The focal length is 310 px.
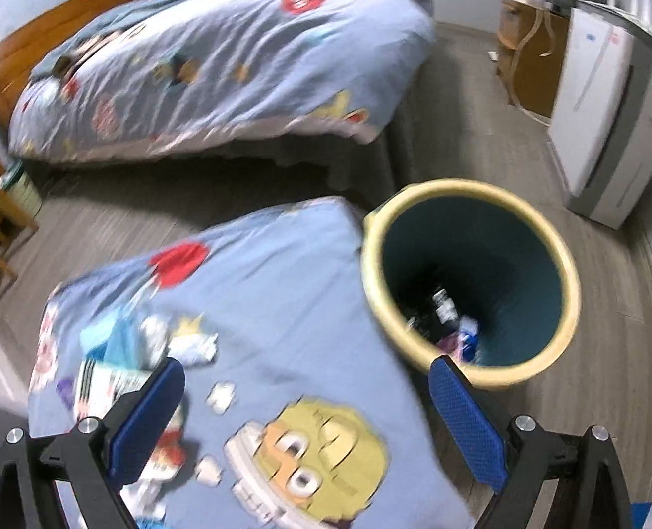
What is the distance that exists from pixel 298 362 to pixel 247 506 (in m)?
0.153

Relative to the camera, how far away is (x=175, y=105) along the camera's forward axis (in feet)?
1.784

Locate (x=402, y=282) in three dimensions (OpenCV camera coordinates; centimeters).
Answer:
(11.6, 2.6, 45.3)

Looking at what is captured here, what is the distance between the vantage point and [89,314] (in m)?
0.340

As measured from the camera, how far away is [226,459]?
9.21 inches

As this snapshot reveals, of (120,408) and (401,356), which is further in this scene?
(401,356)

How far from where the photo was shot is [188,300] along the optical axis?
34.0 centimetres

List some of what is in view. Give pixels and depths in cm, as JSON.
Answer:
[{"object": "bin", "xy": [472, 280], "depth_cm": 46.4}]

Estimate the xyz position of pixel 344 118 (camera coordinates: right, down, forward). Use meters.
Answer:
(0.024, -0.180, 0.344)

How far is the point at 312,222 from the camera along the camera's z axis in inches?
15.03

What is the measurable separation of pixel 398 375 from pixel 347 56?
0.372 metres

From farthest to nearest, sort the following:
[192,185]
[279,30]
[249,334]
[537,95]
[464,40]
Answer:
[464,40] → [537,95] → [192,185] → [279,30] → [249,334]

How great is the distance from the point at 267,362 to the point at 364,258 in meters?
0.145

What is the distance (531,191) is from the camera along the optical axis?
71.6 centimetres

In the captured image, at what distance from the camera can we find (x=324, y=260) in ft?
1.137

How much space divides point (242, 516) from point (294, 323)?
0.205 m

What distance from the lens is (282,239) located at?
37.0 centimetres
